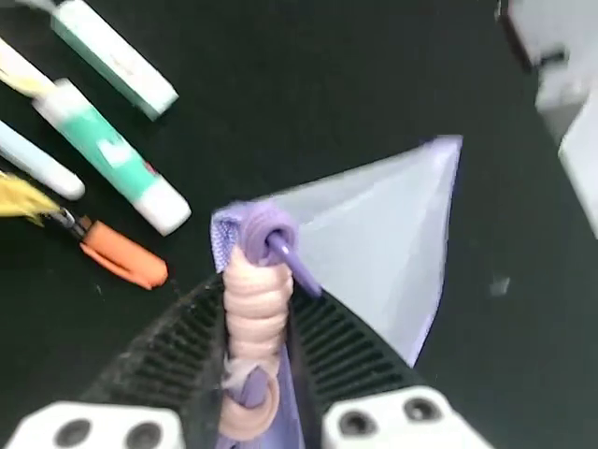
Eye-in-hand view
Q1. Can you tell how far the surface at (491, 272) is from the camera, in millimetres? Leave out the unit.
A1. 355

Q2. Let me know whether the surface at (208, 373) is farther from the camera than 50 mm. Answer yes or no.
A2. yes

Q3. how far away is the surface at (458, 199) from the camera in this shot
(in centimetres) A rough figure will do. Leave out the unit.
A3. 34

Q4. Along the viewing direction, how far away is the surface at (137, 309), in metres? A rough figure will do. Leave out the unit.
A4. 0.22

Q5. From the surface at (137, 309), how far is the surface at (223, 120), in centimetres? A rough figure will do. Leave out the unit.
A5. 12

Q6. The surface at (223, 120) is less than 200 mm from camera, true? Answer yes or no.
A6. no

